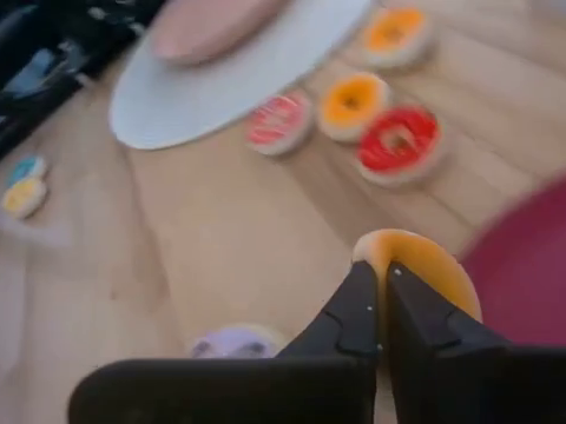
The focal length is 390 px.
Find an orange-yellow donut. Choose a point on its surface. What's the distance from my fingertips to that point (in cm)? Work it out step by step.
Where the fingertips would meet: at (377, 280), depth ≈ 10.9 cm
Orange-yellow donut: at (357, 98), depth ≈ 23.5 cm
Ahead = object depth − fingertip depth = 23.5 − 10.9 = 12.6 cm
Right of the fingertips ≈ 0.0 cm
Down from the fingertips ≈ -9.0 cm
Straight-line distance = √(ahead² + right² + down²) = √(12.6² + 0.0² + (-9.0)²) = 15.5 cm
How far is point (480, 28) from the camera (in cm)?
24.2
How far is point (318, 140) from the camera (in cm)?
25.8
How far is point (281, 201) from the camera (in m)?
0.245
